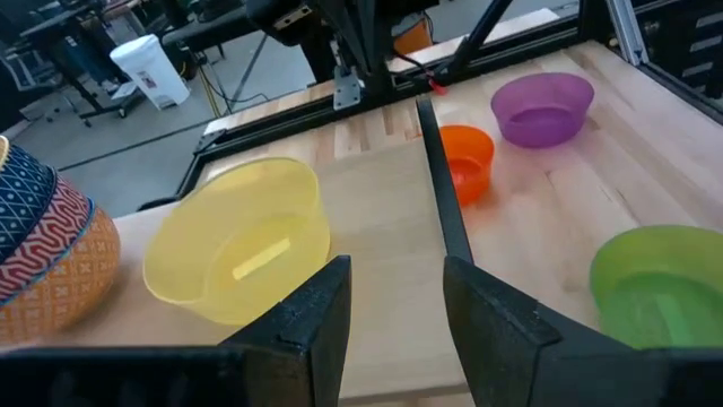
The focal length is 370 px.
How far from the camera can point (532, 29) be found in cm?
66.2

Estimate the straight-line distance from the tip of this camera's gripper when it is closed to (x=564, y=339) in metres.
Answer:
0.055

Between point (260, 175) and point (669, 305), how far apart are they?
334mm

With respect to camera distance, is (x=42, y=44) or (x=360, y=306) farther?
(x=42, y=44)

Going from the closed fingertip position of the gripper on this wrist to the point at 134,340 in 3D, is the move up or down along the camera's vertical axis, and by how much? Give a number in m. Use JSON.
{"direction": "down", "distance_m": 0.070}

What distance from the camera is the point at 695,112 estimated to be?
1.404 ft

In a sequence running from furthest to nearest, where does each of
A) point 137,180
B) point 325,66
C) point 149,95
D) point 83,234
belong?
point 149,95
point 137,180
point 325,66
point 83,234

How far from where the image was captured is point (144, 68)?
3.475 m

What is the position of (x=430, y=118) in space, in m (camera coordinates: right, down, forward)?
(0.046, -0.063, 0.256)

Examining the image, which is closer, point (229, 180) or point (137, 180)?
point (229, 180)

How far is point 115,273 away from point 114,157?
3648 millimetres

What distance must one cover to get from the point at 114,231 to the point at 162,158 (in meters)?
3.048

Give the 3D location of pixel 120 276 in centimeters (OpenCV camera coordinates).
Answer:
(-20.1, 5.6, 29.8)

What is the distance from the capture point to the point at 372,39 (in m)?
0.275

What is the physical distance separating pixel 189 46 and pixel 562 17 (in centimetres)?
96.0

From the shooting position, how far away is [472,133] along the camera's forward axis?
1.529 ft

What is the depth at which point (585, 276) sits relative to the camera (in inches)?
12.88

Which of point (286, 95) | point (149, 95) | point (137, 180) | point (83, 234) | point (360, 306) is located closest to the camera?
point (360, 306)

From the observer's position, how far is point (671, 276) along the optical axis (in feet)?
0.985

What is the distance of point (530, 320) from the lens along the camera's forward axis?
67mm

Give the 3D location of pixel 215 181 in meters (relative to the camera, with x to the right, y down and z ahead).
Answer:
(-0.110, -0.019, 0.268)

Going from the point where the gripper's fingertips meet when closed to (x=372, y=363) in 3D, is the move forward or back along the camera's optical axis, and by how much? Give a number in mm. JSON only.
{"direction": "forward", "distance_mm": 70}

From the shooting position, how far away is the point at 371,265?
223 millimetres

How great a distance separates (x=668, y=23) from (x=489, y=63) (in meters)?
0.293

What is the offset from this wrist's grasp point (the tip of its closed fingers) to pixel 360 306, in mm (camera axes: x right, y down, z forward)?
(-12, 36, 95)

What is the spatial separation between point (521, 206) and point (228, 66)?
3.984 metres

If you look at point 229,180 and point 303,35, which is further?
point 303,35
